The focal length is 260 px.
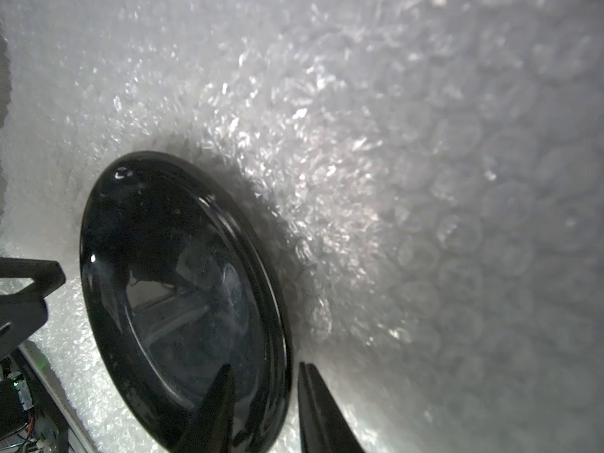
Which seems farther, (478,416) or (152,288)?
(152,288)

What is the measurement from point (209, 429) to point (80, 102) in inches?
7.69

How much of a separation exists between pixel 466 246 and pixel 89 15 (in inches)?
8.46

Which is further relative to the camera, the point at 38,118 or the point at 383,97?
the point at 38,118

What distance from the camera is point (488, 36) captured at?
0.07m

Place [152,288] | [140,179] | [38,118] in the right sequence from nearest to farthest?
1. [140,179]
2. [152,288]
3. [38,118]

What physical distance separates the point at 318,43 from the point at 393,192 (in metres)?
0.05

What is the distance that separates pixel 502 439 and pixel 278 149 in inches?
4.53

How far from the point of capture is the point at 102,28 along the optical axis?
0.13 metres

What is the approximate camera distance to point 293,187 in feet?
0.33

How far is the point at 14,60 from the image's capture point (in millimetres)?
196

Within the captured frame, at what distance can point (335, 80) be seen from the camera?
0.09 meters

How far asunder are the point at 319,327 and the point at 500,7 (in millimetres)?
109

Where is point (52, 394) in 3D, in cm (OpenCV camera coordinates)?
(-32.0, 20.1, 30.5)

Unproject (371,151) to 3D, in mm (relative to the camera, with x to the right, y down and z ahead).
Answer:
(22, -22, 86)

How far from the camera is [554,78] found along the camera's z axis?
0.231 ft

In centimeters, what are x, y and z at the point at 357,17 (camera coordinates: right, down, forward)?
(1.6, -5.8, 8.0)

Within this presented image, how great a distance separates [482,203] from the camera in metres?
0.08

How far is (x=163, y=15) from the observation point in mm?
112

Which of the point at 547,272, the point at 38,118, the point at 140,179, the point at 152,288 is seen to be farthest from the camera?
the point at 38,118

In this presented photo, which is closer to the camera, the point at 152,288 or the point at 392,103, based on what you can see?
the point at 392,103

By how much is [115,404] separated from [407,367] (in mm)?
226

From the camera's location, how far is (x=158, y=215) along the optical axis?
12.2 cm
